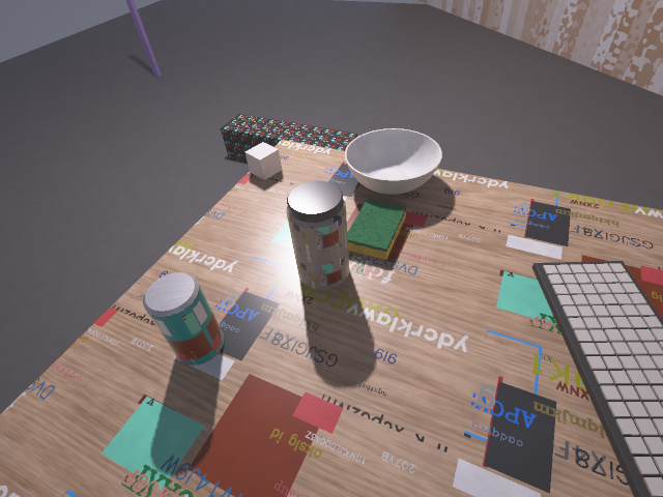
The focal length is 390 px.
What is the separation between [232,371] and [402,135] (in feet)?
1.857

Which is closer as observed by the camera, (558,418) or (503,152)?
(558,418)

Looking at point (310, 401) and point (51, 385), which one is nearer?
point (310, 401)

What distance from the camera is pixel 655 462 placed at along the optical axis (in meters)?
0.399

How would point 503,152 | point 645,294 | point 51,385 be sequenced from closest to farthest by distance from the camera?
1. point 51,385
2. point 645,294
3. point 503,152

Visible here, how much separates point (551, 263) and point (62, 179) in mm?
2578

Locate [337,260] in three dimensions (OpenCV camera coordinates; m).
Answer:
(0.008, 0.017, 0.565)

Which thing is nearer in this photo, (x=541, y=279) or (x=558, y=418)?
(x=558, y=418)

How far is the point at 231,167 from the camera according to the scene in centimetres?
225.0

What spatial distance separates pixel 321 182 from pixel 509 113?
2359 mm

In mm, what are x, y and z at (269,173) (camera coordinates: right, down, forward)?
(-131, -159, 829)

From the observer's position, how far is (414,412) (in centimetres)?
46.5

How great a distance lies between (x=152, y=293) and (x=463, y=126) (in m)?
2.320

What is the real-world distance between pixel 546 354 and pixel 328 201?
1.132 feet

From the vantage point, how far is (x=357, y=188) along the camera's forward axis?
2.571 feet

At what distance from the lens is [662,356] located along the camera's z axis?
18.71 inches

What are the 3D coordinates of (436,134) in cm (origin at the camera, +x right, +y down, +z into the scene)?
(63.2, -68.8, 235.1)

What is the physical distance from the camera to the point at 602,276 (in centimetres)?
57.0

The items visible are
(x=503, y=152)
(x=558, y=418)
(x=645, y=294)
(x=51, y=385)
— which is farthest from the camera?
(x=503, y=152)

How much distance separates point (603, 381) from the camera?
45.9 cm

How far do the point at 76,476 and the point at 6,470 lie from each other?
8.7 cm

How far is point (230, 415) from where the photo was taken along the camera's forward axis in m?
0.478

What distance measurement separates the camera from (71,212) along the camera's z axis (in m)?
2.047
